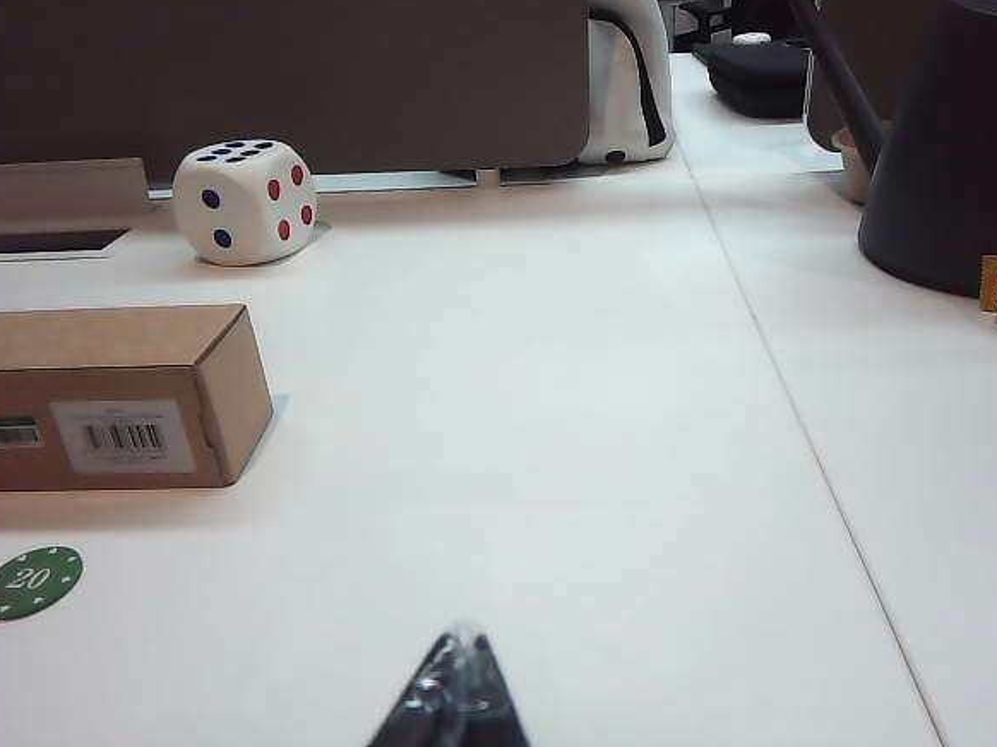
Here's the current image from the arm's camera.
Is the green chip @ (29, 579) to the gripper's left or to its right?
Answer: left
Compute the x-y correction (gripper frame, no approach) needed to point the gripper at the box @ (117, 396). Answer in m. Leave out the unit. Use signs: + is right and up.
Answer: -0.184, -0.127
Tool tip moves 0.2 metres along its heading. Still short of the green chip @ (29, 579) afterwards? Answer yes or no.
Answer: No
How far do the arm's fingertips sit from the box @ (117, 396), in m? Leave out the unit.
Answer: 0.313
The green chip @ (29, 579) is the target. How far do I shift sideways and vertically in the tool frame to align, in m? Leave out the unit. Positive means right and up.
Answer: -0.204, -0.174
